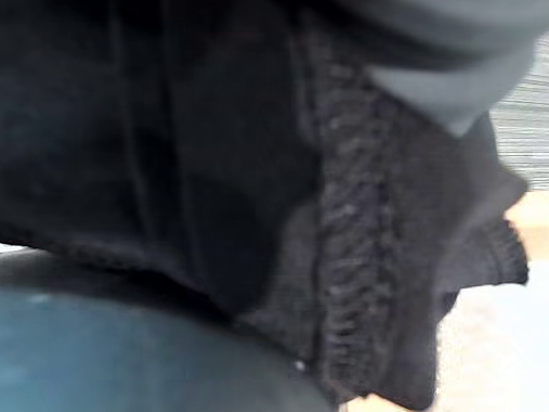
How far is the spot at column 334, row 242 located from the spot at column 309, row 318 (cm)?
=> 1.7
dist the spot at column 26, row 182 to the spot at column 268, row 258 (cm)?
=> 5.4
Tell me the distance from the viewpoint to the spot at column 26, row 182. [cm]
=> 6.9
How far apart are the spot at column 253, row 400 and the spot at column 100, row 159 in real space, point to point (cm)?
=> 5.9
